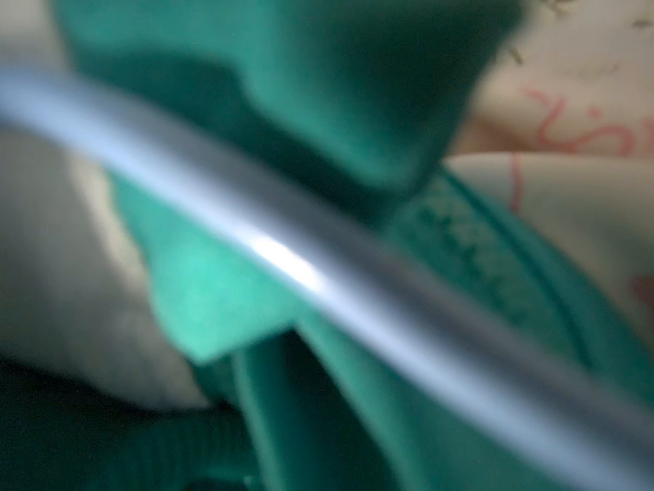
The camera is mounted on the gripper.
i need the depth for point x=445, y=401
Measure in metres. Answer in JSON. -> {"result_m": 0.056}
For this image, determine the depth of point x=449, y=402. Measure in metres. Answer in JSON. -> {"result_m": 0.056}
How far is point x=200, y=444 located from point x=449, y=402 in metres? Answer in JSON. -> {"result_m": 0.070}
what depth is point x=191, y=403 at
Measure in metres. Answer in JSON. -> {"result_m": 0.082}
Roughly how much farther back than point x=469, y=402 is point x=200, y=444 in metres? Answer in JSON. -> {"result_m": 0.026}
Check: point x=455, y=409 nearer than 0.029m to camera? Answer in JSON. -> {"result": false}
